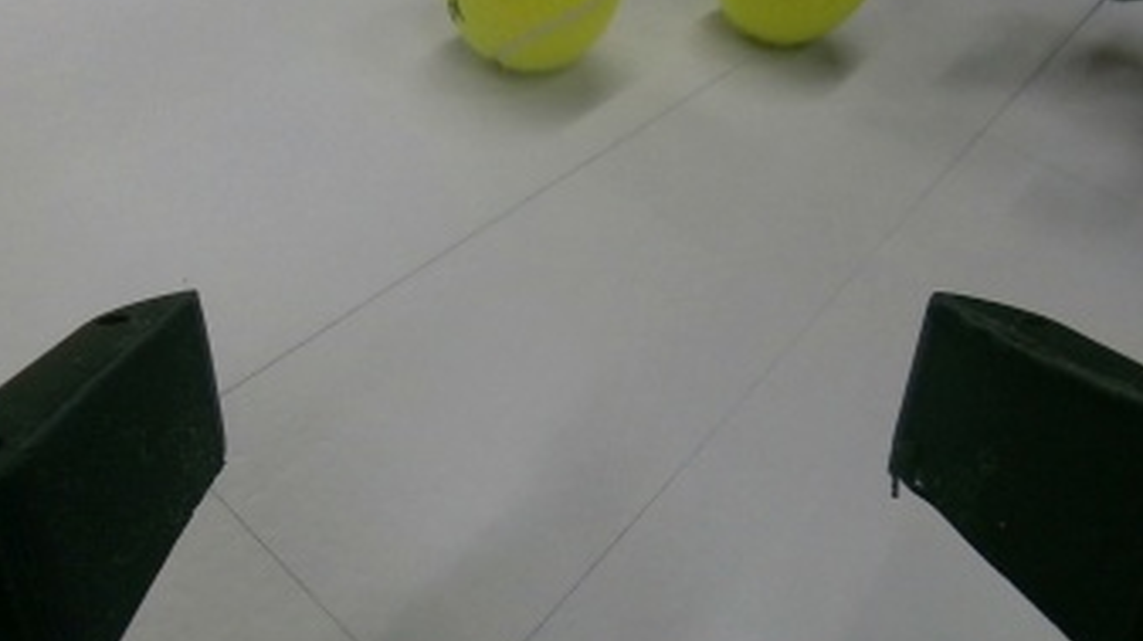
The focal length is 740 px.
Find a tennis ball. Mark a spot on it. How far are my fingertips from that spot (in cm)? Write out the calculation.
Where the fingertips would meet: at (543, 354), depth ≈ 10.8 cm
Tennis ball: at (530, 22), depth ≈ 24.7 cm
Forward = object depth − fingertip depth = 24.7 − 10.8 = 13.9 cm
Right of the fingertips ≈ 0.2 cm
Down from the fingertips ≈ -11.8 cm
Straight-line distance = √(forward² + right² + down²) = √(13.9² + 0.2² + (-11.8)²) = 18.2 cm
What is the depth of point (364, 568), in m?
0.153
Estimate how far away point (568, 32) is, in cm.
25.3
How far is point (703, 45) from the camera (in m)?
0.314
